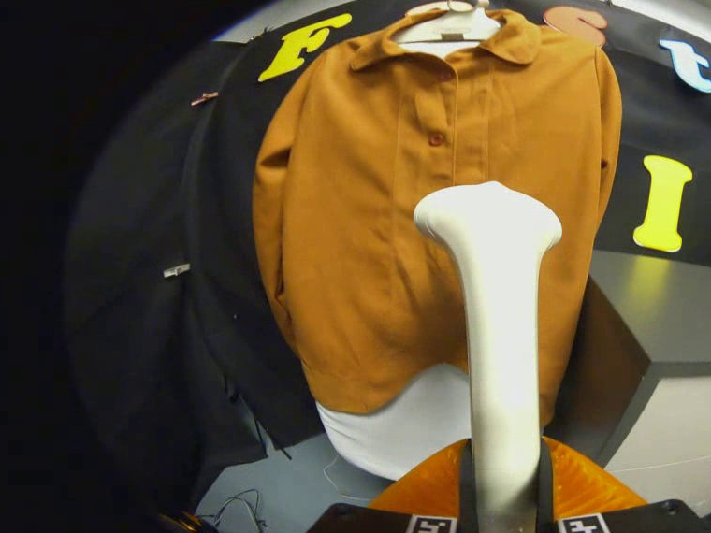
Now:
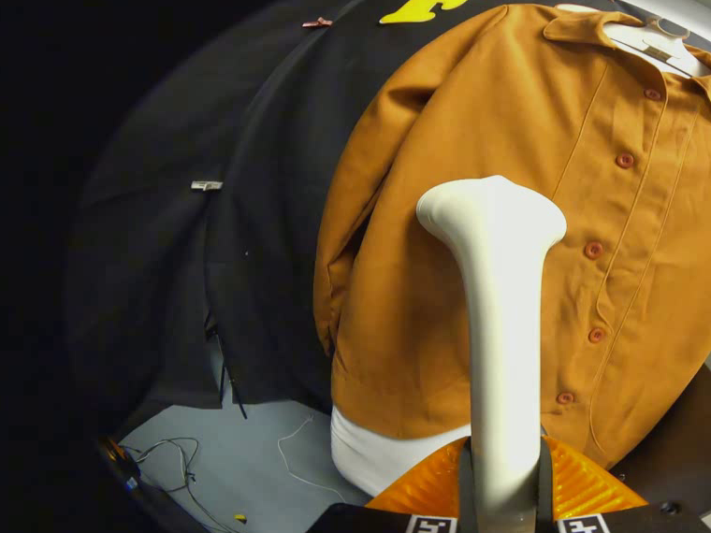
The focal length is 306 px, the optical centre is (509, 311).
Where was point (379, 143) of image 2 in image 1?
[270, 200]
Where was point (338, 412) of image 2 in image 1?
[321, 407]
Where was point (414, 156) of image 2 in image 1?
[293, 201]
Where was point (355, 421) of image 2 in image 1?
[334, 408]
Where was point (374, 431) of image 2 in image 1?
[349, 412]
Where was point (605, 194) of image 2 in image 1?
[430, 170]
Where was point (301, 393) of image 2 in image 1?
hidden
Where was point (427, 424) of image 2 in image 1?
[377, 393]
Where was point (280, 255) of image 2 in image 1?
[259, 306]
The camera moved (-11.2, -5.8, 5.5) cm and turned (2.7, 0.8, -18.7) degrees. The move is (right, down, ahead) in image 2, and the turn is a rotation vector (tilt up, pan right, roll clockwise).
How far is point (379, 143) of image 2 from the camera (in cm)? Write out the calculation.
Same point in image 1: (270, 200)
Lens distortion: too large to triangulate
Estimated depth ≈ 20.3 cm
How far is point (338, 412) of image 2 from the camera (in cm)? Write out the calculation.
Same point in image 1: (321, 407)
Lens distortion: too large to triangulate
Estimated depth ≈ 30.1 cm
